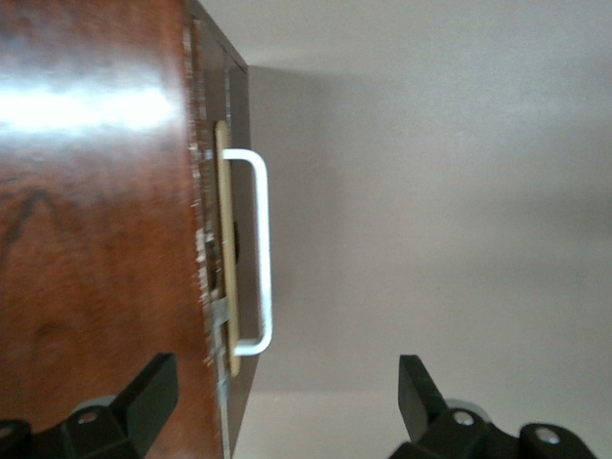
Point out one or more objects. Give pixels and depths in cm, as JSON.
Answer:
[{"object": "handle", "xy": [264, 252], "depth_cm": 30.5}]

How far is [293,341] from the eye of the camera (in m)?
0.483

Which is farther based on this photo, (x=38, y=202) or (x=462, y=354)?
(x=462, y=354)

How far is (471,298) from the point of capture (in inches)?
18.35

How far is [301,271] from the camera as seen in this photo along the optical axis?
1.523 ft

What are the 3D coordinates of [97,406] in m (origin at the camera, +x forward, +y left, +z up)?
(0.110, 0.061, -0.052)

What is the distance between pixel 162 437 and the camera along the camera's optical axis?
268 mm

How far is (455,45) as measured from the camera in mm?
410

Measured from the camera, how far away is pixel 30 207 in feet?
0.778

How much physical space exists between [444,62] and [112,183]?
361 mm

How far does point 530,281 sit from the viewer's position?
460mm

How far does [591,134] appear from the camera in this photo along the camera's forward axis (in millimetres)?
424

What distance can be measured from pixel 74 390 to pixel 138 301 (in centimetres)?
8.4

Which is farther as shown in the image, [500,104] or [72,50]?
[500,104]

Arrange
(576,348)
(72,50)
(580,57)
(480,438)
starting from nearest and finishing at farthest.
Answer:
1. (480,438)
2. (72,50)
3. (580,57)
4. (576,348)

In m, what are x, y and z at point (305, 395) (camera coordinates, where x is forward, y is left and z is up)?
(0.498, 0.001, -0.219)

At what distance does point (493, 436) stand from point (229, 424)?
0.237 m

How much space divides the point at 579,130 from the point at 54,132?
505 millimetres
